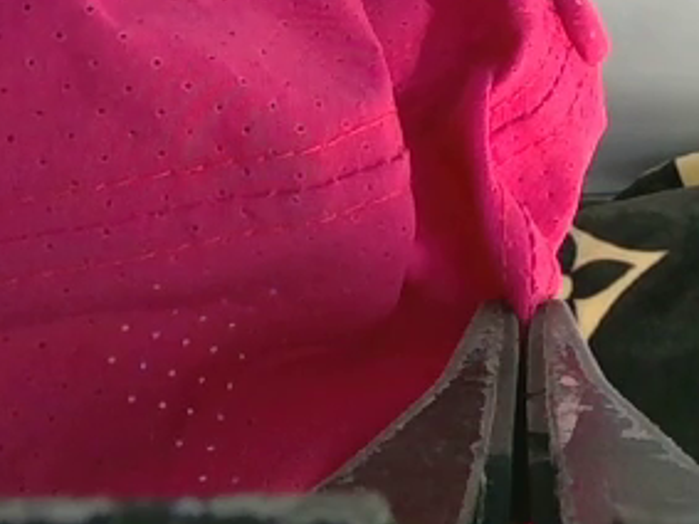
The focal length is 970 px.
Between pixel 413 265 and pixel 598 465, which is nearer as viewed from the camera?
pixel 598 465

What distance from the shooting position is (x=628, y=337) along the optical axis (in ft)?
2.236

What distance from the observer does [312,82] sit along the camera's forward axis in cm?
18.6

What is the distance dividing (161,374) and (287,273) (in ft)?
0.097

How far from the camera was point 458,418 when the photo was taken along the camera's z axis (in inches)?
3.83

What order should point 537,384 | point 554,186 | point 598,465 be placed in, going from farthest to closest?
point 554,186, point 537,384, point 598,465

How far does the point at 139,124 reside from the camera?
18.3 centimetres

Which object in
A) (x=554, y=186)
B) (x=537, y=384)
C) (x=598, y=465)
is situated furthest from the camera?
(x=554, y=186)

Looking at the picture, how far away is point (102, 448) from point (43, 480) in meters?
0.011

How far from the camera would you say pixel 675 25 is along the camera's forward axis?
0.715 meters

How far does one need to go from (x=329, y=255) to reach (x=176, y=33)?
50mm

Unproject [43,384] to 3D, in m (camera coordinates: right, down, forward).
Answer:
(-0.053, 0.021, 0.187)

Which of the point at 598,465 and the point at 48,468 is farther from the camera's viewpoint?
the point at 48,468

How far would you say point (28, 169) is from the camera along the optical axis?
18.4 cm

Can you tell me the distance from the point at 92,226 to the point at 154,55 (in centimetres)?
3.3

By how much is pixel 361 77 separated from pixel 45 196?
0.198 ft

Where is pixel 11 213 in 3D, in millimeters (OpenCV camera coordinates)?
(-58, -9, 183)

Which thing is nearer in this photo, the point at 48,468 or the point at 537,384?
the point at 537,384

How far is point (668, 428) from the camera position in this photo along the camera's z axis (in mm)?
672

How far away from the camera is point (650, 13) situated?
0.707 meters

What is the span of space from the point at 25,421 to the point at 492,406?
11.3 centimetres

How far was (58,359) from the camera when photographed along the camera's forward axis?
18.7 centimetres

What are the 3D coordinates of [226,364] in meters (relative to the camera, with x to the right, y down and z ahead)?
(-0.022, 0.019, 0.190)
